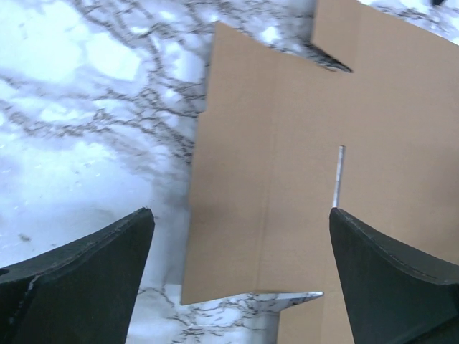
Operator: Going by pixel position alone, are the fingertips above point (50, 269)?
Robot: Yes.
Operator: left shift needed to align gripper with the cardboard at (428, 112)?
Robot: no
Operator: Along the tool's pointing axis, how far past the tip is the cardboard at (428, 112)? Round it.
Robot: 15 centimeters in the pointing direction.
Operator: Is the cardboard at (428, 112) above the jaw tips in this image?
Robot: Yes.
